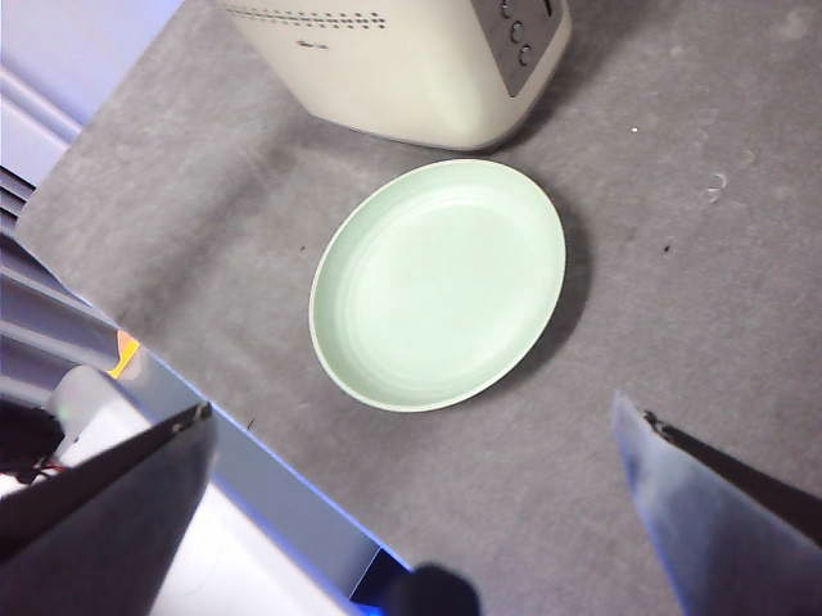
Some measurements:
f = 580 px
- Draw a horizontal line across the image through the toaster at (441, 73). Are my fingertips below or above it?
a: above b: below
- b
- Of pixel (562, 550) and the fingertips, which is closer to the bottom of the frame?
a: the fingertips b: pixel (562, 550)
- b
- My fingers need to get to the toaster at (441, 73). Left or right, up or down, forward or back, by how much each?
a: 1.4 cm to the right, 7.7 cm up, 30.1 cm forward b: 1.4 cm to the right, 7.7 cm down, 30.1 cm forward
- a
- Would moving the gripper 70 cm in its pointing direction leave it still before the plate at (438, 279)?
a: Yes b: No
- b
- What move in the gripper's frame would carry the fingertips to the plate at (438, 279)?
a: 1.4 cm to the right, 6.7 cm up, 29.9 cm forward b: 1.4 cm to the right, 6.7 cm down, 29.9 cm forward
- b
